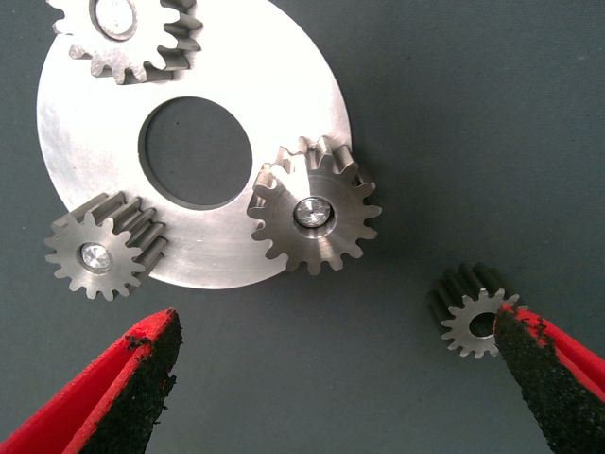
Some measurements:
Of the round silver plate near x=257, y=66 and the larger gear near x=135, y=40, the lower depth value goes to the larger gear.
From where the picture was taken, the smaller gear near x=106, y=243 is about six inches away.
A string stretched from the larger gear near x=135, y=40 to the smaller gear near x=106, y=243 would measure three inches.
